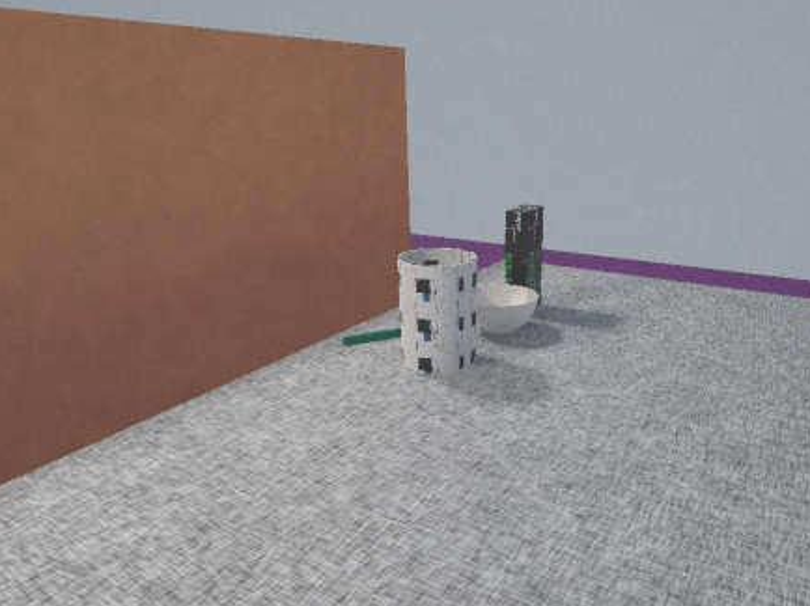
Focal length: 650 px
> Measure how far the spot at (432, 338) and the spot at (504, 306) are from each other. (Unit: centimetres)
17.2 cm
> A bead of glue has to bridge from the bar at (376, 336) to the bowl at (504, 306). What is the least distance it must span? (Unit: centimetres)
9.3 cm
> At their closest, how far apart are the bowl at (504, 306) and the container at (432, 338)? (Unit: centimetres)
4.9 cm
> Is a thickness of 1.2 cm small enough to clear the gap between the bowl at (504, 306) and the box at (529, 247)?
yes
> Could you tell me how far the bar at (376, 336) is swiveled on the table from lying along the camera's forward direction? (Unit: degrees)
70°
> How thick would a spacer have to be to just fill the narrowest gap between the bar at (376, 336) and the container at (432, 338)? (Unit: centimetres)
6.2 cm
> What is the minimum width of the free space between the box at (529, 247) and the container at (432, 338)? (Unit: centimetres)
19.2 cm
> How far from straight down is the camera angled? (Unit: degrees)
73°
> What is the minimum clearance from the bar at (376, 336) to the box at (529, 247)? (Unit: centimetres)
19.4 cm
